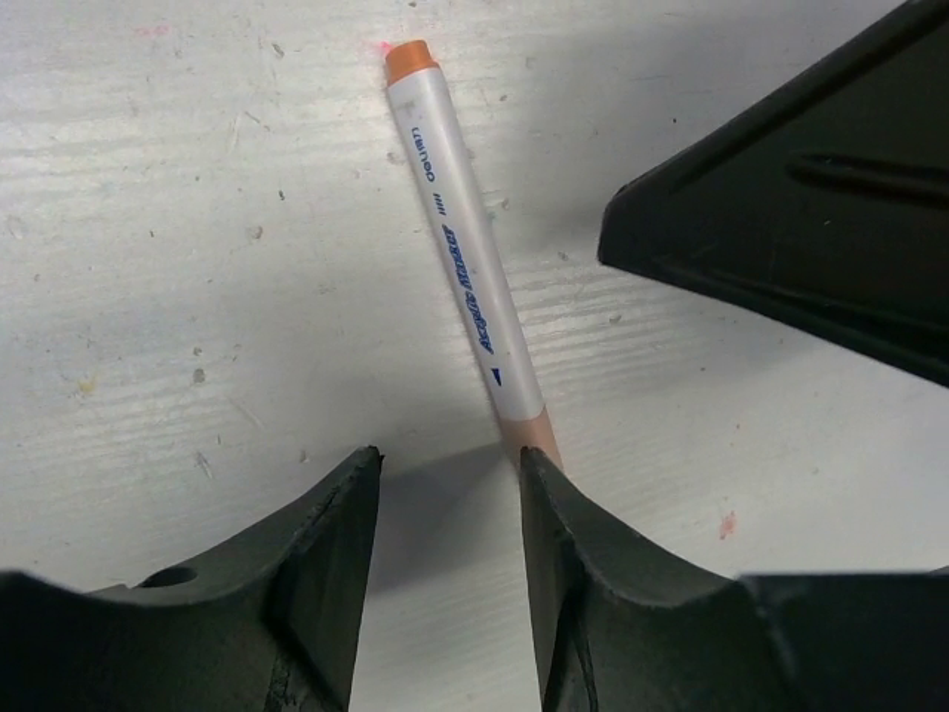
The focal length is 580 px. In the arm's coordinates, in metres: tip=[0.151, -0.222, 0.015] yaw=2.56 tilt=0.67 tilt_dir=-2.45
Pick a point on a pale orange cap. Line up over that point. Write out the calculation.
Pale orange cap: pixel (531, 433)
Going straight down, the gripper lands at: (446, 445)
Offset right in the picture ~ 0.022 m
Offset up in the picture ~ 0.004 m
Picture right, in the arm's axes = (cos(yaw), sin(yaw)) = (cos(2.56), sin(2.56)) = (-0.836, 0.549)
Picture up, in the arm's axes = (-sin(yaw), cos(yaw)) = (-0.549, -0.836)
Move = offset right * picture right + offset up * picture up = 0.022 * (-0.836, 0.549) + 0.004 * (-0.549, -0.836) = (-0.021, 0.009) m
Target = tip + move = (0.151, -0.222) + (-0.021, 0.009) = (0.130, -0.213) m
Distance to move = sqrt((-0.021)**2 + 0.009**2) = 0.023 m
Lined up already (within 0.02 m)? 0.023 >= 0.02, so no
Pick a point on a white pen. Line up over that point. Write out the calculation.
White pen: pixel (463, 238)
Going straight down, the gripper lands at: (446, 445)
Offset right in the picture ~ 0.003 m
Offset up in the picture ~ 0.055 m
Picture right, in the arm's axes = (cos(yaw), sin(yaw)) = (cos(2.56), sin(2.56)) = (-0.836, 0.549)
Picture up, in the arm's axes = (-sin(yaw), cos(yaw)) = (-0.549, -0.836)
Move = offset right * picture right + offset up * picture up = 0.003 * (-0.836, 0.549) + 0.055 * (-0.549, -0.836) = (-0.033, -0.044) m
Target = tip + move = (0.151, -0.222) + (-0.033, -0.044) = (0.118, -0.266) m
Distance to move = sqrt((-0.033)**2 + (-0.044)**2) = 0.055 m
Lined up already (within 0.02 m)? 0.055 >= 0.02, so no
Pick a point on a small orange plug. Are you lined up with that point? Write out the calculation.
Small orange plug: pixel (411, 60)
Going straight down, the gripper lands at: (446, 445)
Offset right in the picture ~ -0.009 m
Offset up in the picture ~ 0.094 m
Picture right, in the arm's axes = (cos(yaw), sin(yaw)) = (cos(2.56), sin(2.56)) = (-0.836, 0.549)
Picture up, in the arm's axes = (-sin(yaw), cos(yaw)) = (-0.549, -0.836)
Move = offset right * picture right + offset up * picture up = -0.009 * (-0.836, 0.549) + 0.094 * (-0.549, -0.836) = (-0.044, -0.084) m
Target = tip + move = (0.151, -0.222) + (-0.044, -0.084) = (0.107, -0.306) m
Distance to move = sqrt((-0.044)**2 + (-0.084)**2) = 0.095 m
Lined up (within 0.02 m)? 0.095 >= 0.02, so no
